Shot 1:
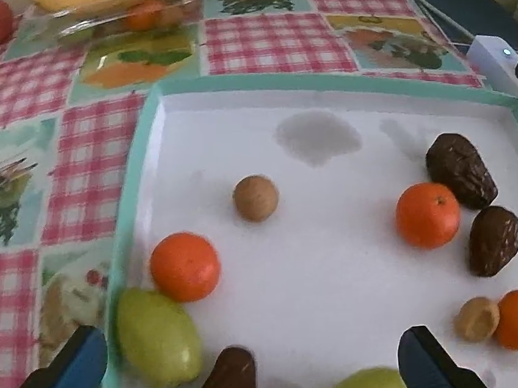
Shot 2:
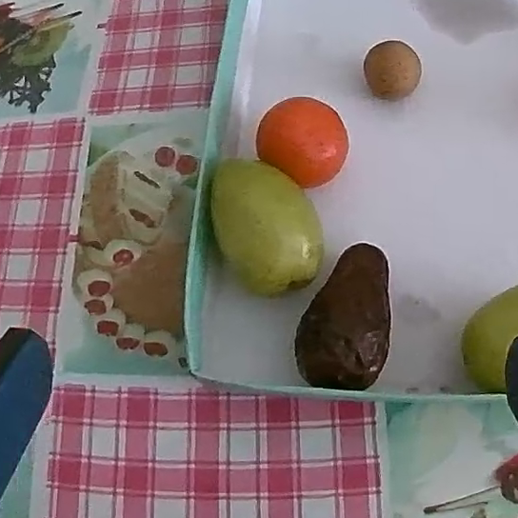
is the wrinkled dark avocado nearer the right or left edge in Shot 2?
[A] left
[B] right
[B] right

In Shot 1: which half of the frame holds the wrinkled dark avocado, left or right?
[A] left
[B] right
[B] right

